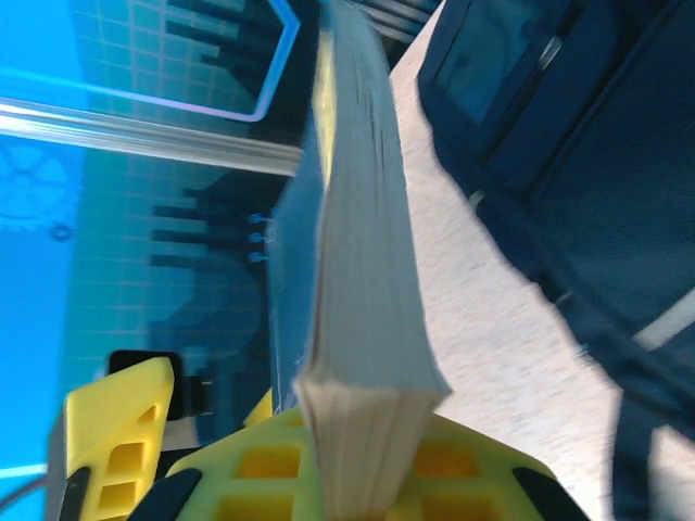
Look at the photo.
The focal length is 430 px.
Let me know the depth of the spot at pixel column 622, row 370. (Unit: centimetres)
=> 24.5 cm, roughly.
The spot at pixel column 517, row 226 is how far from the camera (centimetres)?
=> Somewhere near 28.5 cm.
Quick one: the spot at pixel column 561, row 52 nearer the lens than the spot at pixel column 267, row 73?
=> Yes.
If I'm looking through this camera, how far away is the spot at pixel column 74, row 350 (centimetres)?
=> I'd say 60.8 cm.
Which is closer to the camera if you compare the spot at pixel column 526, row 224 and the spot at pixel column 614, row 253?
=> The spot at pixel column 614, row 253 is the nearer one.
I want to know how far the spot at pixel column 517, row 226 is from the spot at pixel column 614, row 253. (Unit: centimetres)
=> Just about 8.1 cm.
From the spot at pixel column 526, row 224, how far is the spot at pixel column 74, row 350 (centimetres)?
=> Around 62.8 cm, point to point.
